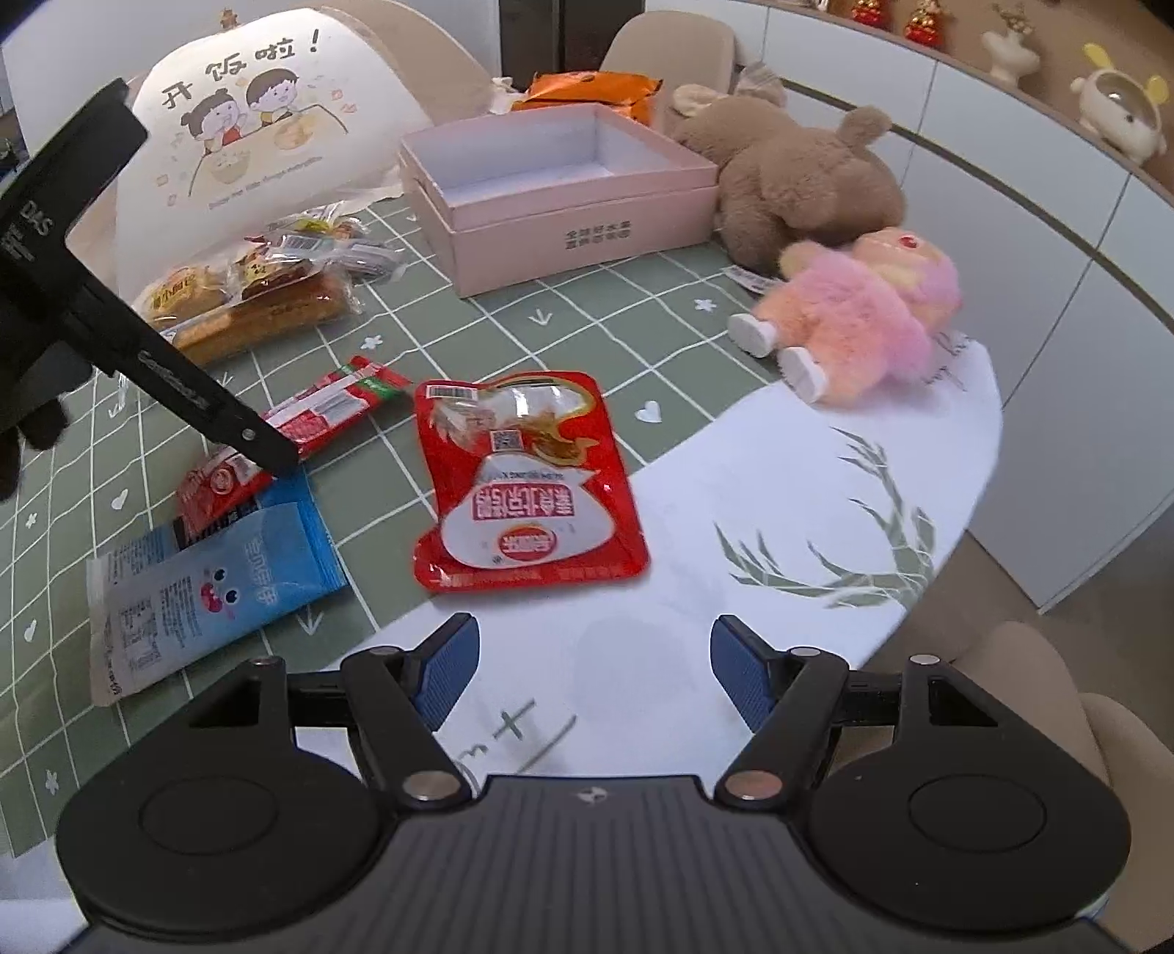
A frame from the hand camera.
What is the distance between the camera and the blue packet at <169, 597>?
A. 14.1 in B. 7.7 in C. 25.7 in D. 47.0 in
B
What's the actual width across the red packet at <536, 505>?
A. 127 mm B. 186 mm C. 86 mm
C
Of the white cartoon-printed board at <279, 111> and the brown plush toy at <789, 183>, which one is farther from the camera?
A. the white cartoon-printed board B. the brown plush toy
A
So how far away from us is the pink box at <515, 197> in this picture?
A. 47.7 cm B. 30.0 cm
B
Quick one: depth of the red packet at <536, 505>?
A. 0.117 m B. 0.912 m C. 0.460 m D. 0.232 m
D
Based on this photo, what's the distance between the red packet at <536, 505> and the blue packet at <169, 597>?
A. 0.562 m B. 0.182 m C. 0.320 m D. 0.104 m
B
